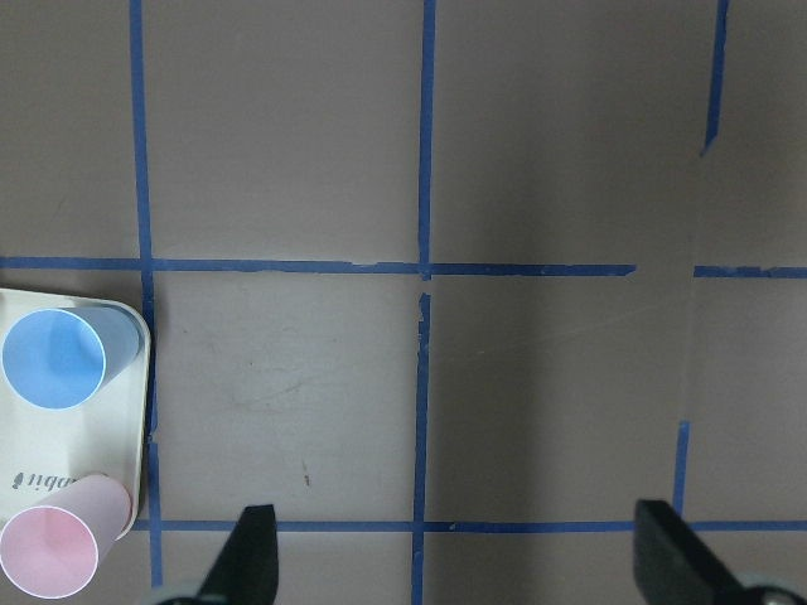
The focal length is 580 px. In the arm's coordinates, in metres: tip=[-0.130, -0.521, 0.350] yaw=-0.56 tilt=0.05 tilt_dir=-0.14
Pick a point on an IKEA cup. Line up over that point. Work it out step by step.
IKEA cup: pixel (63, 353)
Going straight down, the gripper lands at: (405, 333)
Offset right in the picture ≈ -0.285 m
Offset up in the picture ≈ -0.007 m
Picture right, in the arm's axes = (cos(yaw), sin(yaw)) = (cos(-0.56), sin(-0.56)) = (0.847, -0.531)
Picture up, in the arm's axes = (-sin(yaw), cos(yaw)) = (0.531, 0.847)
Move = offset right × picture right + offset up × picture up = -0.285 × (0.847, -0.531) + (-0.007) × (0.531, 0.847) = (-0.245, 0.145) m
Goal = tip + move = (-0.130, -0.521) + (-0.245, 0.145) = (-0.375, -0.376) m
Distance to move = √((-0.245)² + 0.145²) = 0.285 m
Lined up before the move (within 0.02 m)? 0.285 ≥ 0.02, so no
